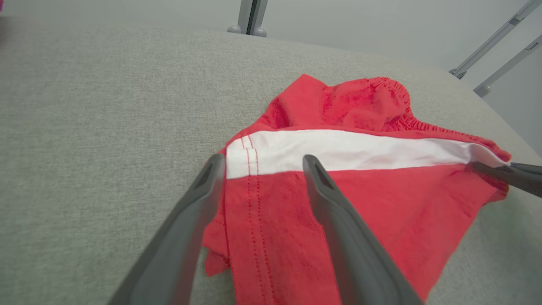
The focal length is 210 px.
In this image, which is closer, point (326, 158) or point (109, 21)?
point (326, 158)

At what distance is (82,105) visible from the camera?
160 mm

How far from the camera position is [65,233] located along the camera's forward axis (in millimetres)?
112

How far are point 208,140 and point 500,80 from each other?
5.132ft

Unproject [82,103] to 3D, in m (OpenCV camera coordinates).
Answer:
(-0.151, -0.034, 0.161)

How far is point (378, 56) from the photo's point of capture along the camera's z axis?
14.94 inches

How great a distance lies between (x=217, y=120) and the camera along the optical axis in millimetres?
184

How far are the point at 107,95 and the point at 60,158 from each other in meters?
0.063

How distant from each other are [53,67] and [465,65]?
1.344 meters

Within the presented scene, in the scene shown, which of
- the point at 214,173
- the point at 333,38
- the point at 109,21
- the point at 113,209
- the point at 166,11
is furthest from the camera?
the point at 333,38

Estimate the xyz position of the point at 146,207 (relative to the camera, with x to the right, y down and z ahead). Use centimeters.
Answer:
(-7.9, 3.9, 13.1)

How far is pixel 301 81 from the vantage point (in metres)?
0.205

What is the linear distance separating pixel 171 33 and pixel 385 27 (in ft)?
2.290

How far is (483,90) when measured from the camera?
1090mm

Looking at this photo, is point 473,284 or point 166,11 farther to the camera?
point 166,11

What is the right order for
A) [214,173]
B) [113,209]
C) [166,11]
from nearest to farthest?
[214,173]
[113,209]
[166,11]

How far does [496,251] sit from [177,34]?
430 millimetres

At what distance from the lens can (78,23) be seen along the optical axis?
0.227m

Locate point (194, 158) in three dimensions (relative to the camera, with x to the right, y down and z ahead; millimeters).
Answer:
(-58, 9, 158)

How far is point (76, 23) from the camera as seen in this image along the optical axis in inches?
8.82

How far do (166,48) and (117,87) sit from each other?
0.263 ft

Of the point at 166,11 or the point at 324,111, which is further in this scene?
the point at 166,11

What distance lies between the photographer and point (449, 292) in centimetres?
16.1
